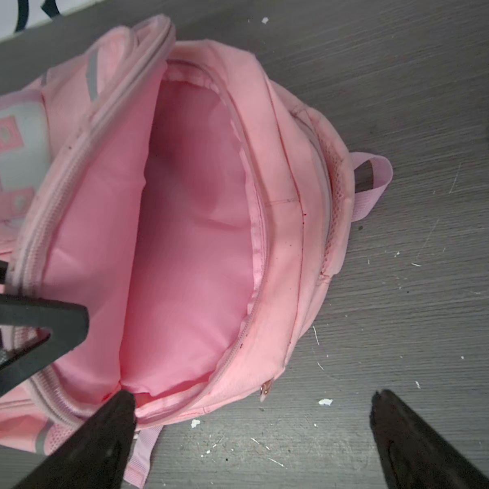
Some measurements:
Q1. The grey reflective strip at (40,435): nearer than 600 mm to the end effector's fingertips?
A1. Yes

